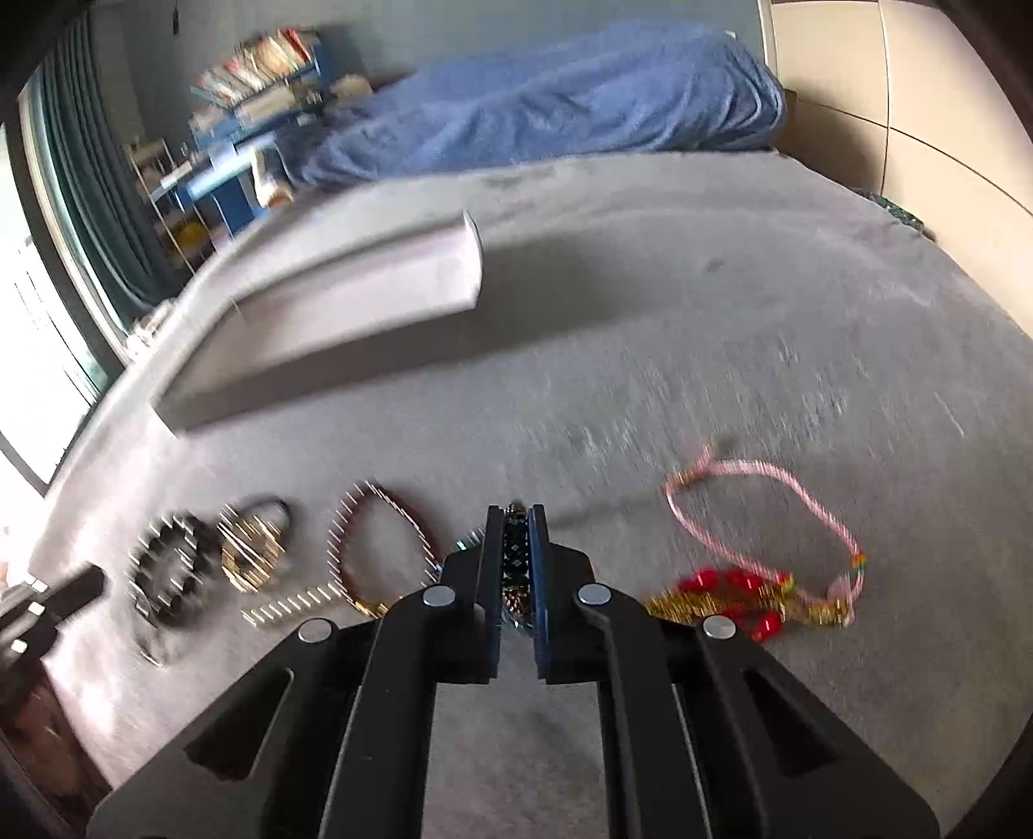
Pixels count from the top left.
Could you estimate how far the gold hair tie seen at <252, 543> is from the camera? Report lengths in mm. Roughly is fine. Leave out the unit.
172
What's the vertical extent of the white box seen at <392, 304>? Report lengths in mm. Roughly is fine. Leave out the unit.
38
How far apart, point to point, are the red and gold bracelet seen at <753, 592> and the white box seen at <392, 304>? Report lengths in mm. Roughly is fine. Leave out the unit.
318
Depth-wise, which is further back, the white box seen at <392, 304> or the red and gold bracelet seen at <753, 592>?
white box
